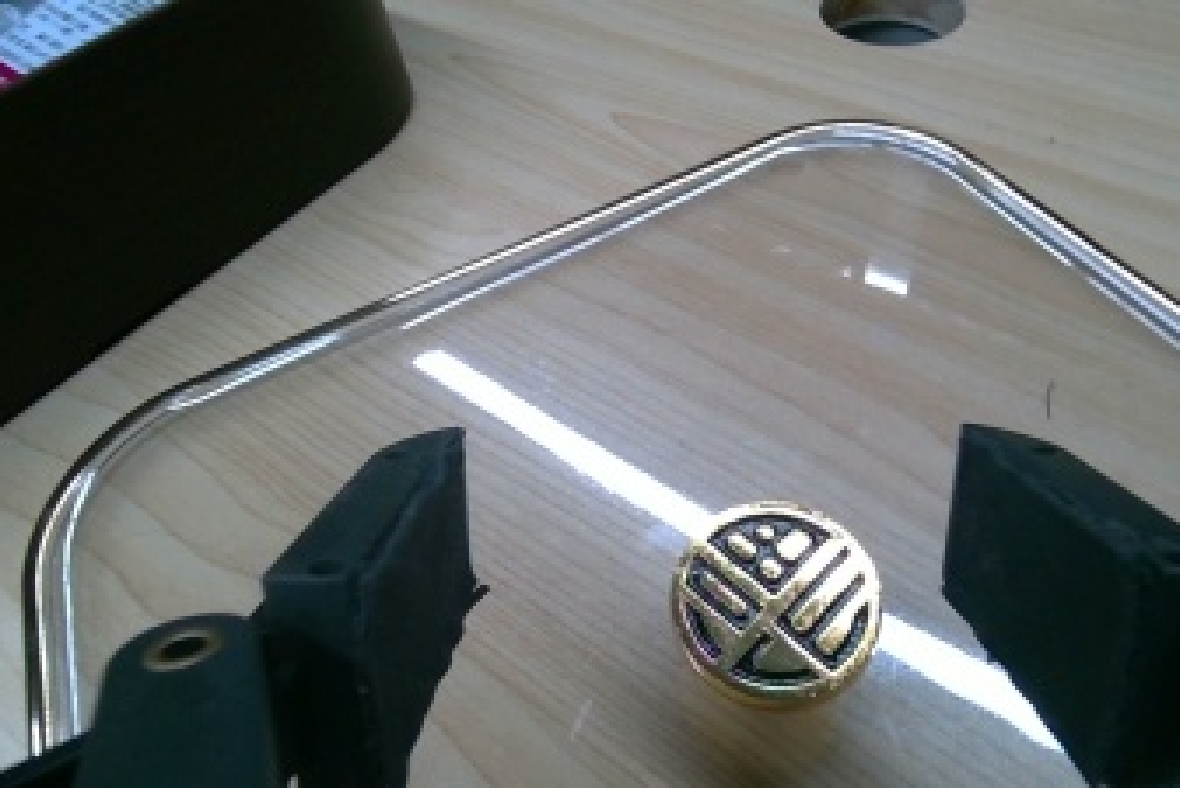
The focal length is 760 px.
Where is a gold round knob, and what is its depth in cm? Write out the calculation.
Position in the image: (775, 593)
Edges: (674, 604), (877, 604)
Span in the image = 877 - 674 = 203 px
True span: about 3.1 cm
Depth = focal length * true span / span in the image = 760 * 3.1 / 203 = 11.6 cm
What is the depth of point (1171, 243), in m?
0.195
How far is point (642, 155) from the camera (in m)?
0.233
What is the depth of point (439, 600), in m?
0.085
